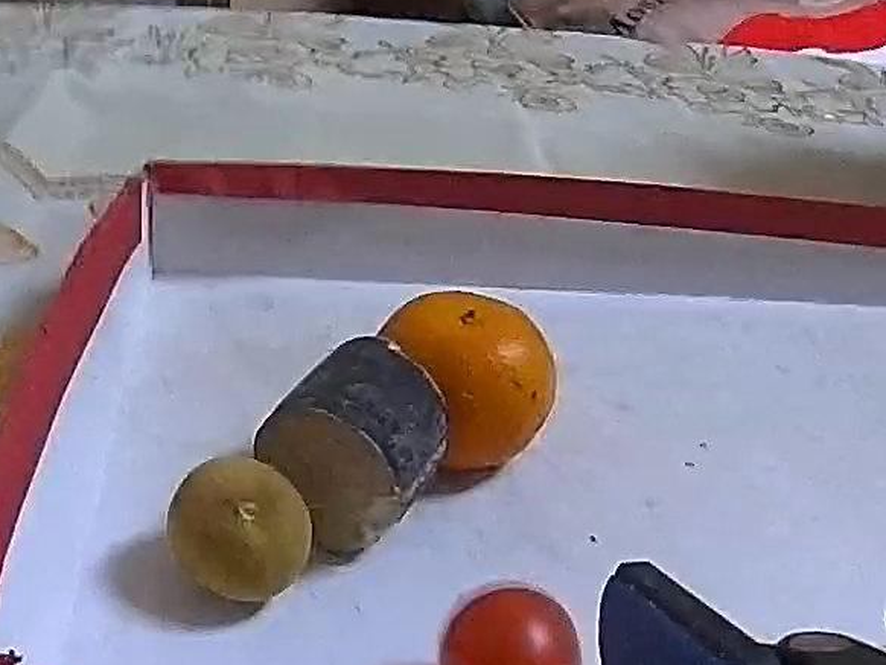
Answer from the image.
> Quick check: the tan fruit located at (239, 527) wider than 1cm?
Yep.
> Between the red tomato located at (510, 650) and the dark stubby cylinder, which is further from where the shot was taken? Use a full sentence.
Ranking the dark stubby cylinder and the red tomato located at (510, 650) by depth, the farther comes out as the dark stubby cylinder.
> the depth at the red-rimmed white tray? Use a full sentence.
In camera coordinates, the red-rimmed white tray has a depth of 27.4cm.
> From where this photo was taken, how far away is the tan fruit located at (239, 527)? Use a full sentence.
The camera sees the tan fruit located at (239, 527) at a depth of 20.7cm.
